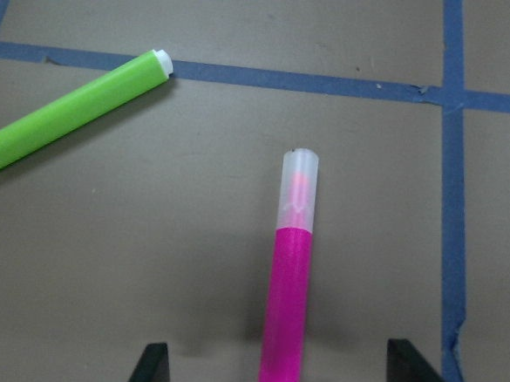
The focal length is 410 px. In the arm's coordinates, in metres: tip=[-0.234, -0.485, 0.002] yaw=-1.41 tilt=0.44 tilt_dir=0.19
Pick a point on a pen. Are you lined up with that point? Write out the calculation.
Pen: pixel (28, 134)
Spot straight below the gripper: (275, 355)
Error right in the image ≈ -0.108 m
Error up in the image ≈ 0.096 m
Image right, in the arm's axes = (cos(yaw), sin(yaw)) = (cos(-1.41), sin(-1.41)) = (0.160, -0.987)
Image up, in the arm's axes = (-sin(yaw), cos(yaw)) = (0.987, 0.160)
Move = error right * image right + error up * image up = -0.108 * (0.160, -0.987) + 0.096 * (0.987, 0.160) = (0.077, 0.122) m
Target = tip + move = (-0.234, -0.485) + (0.077, 0.122) = (-0.157, -0.363) m
Length of the move = sqrt(0.077^2 + 0.122^2) = 0.144 m
Lined up (within 0.02 m)? 0.144 >= 0.02, so no
